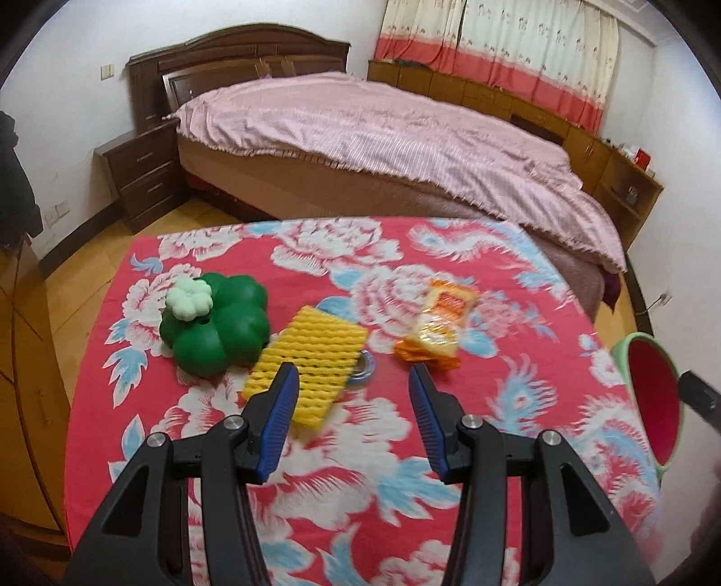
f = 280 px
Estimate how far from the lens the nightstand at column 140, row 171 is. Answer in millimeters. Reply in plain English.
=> The distance from the camera to the nightstand at column 140, row 171 is 950 mm.
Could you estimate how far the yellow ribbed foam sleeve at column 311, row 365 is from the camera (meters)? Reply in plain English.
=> The yellow ribbed foam sleeve at column 311, row 365 lies at roughly 0.173 m from the camera.
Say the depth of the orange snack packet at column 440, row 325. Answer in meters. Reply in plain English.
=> The orange snack packet at column 440, row 325 appears at a camera distance of 0.206 m.
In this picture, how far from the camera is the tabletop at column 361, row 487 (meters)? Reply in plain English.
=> Along the camera's viewing axis, the tabletop at column 361, row 487 is 0.143 m out.
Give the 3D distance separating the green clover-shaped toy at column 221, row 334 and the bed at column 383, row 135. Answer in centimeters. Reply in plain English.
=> A string stretched from the green clover-shaped toy at column 221, row 334 to the bed at column 383, row 135 would measure 80.3 cm.
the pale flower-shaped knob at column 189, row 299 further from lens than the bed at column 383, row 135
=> no
